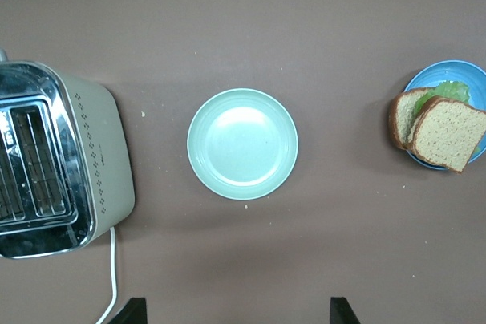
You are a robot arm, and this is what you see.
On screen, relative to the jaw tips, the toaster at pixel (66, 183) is higher.
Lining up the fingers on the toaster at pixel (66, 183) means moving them 23.7 cm left and 4.5 cm up.
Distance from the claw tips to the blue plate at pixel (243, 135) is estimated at 43.7 cm.
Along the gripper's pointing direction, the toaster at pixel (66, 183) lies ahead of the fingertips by 23.7 cm.
